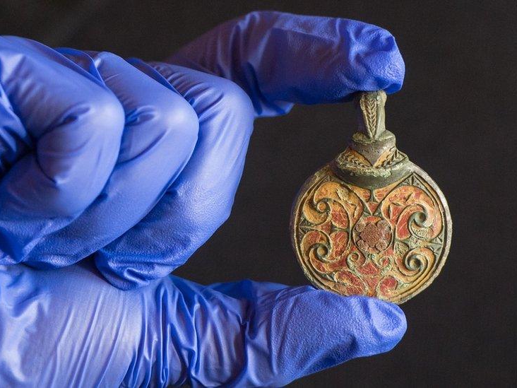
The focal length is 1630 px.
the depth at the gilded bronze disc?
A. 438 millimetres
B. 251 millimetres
A
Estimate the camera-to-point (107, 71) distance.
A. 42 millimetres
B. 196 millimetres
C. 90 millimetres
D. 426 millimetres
D
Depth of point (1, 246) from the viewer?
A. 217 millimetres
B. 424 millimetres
B
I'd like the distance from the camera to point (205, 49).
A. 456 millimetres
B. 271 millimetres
A
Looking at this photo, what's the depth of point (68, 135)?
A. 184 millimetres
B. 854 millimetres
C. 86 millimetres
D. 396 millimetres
D
